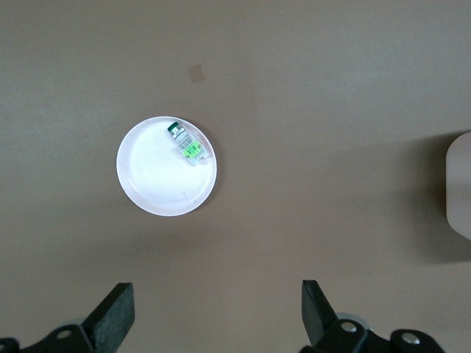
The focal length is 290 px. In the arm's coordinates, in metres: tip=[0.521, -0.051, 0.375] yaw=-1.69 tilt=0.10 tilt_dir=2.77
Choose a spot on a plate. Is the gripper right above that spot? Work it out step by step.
Plate: at (157, 178)
Where the gripper would land: (237, 175)
Gap right in the picture ≈ -0.152 m
Gap up in the picture ≈ -0.003 m
Picture right, in the arm's axes = (cos(yaw), sin(yaw)) = (cos(-1.69), sin(-1.69)) = (-0.119, -0.993)
Picture up, in the arm's axes = (-sin(yaw), cos(yaw)) = (0.993, -0.119)
Move = gap right × picture right + gap up × picture up = -0.152 × (-0.119, -0.993) + (-0.003) × (0.993, -0.119) = (0.015, 0.151) m
Goal = tip + move = (0.521, -0.051) + (0.015, 0.151) = (0.536, 0.100) m
Distance to move = √(0.015² + 0.151²) = 0.152 m
Lined up (within 0.02 m)? 0.152 ≥ 0.02, so no
